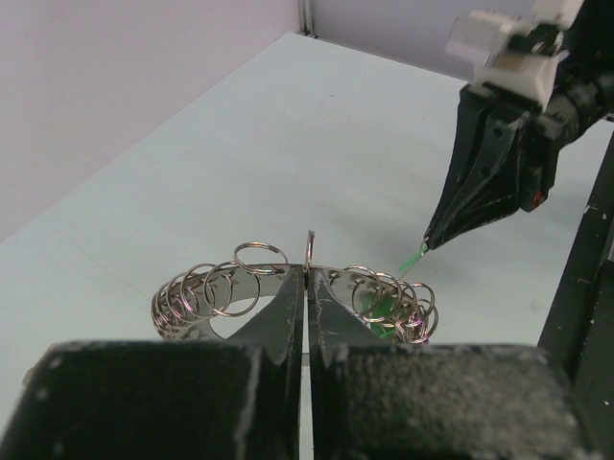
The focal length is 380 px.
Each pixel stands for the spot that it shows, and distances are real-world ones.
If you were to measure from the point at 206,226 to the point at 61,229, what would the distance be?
23.2 centimetres

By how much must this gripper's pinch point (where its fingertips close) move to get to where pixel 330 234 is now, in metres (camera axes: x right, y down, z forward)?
(0.030, -0.016, 0.383)

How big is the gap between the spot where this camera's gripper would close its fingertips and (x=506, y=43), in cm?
19.3

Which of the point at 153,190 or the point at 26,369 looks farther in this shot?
the point at 153,190

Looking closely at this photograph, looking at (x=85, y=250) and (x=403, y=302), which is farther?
(x=85, y=250)

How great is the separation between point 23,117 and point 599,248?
80.9cm

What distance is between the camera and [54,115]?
55.4 centimetres

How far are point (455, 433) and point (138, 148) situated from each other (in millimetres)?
745

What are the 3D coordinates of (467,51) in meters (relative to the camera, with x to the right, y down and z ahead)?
(0.102, -0.117, 0.240)

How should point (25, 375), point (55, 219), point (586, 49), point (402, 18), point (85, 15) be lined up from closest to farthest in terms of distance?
point (586, 49) → point (25, 375) → point (85, 15) → point (55, 219) → point (402, 18)

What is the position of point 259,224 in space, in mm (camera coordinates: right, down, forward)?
(-75, -12, 553)

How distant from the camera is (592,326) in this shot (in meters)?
0.423

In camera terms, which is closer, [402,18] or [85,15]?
[85,15]

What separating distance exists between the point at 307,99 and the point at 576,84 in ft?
1.704

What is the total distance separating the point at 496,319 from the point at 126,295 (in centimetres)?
46.9

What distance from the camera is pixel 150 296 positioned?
49.3cm

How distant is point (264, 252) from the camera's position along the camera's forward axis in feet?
1.709

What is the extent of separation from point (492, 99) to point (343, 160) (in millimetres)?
359

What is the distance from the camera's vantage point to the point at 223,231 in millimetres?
550

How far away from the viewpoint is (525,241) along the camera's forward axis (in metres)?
0.503

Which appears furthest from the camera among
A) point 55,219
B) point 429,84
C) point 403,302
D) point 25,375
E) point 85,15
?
point 429,84

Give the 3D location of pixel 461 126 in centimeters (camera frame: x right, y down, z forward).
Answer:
(12.0, -8.4, 29.4)

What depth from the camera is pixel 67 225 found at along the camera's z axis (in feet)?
1.901

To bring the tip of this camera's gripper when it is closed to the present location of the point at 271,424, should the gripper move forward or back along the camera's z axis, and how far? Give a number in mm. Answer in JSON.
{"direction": "back", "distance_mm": 98}

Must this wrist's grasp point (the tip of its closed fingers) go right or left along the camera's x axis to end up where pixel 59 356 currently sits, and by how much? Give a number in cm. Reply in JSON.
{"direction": "left", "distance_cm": 2.2}

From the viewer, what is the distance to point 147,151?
2.199ft

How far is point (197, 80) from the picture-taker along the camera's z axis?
2.441 ft
